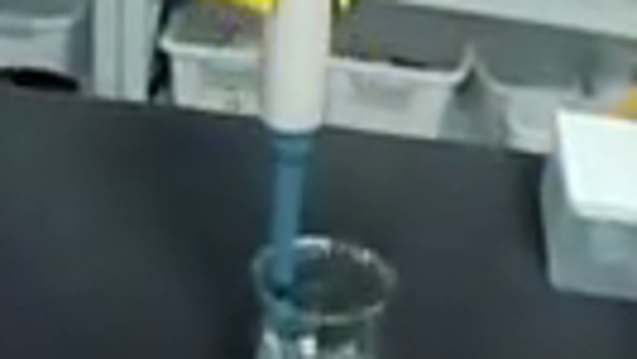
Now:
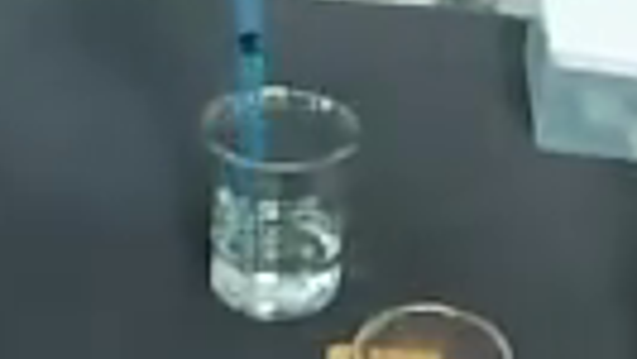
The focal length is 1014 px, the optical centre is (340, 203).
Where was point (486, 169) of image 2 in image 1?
[502, 307]
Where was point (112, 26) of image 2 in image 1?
[146, 149]
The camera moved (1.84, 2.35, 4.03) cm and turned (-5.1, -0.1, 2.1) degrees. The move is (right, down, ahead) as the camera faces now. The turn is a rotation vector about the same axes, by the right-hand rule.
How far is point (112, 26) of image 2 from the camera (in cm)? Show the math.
In image 1: (146, 149)
Lens distortion: too large to triangulate
Depth by eye ≈ 67.7 cm
